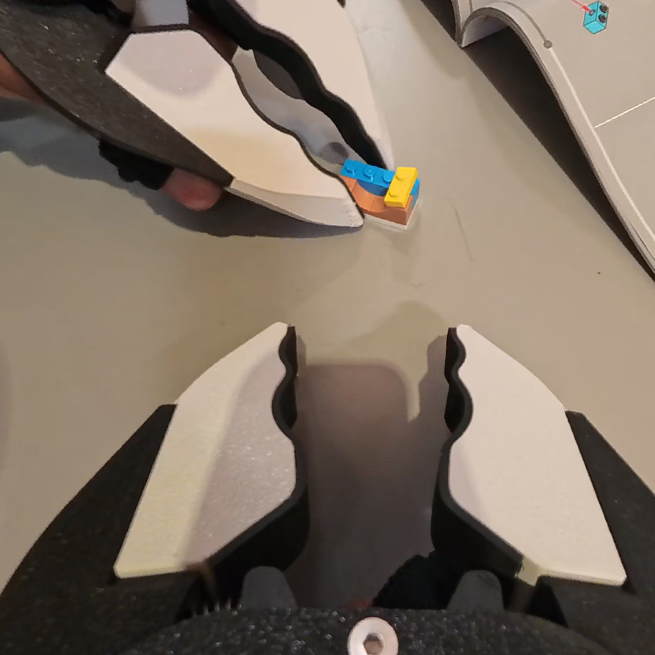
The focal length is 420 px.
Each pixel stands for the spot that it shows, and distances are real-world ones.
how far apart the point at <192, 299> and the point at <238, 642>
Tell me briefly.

~146 mm

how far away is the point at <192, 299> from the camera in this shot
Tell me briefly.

Maybe 179 mm.

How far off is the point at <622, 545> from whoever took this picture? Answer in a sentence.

I'd say 59 mm.

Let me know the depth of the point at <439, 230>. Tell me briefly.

173 mm from the camera.

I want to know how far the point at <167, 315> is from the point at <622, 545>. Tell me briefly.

About 167 mm, straight-line.

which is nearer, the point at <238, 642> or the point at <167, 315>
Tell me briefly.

Looks like the point at <238, 642>.

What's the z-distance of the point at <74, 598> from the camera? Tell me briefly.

Estimated at 59 mm.

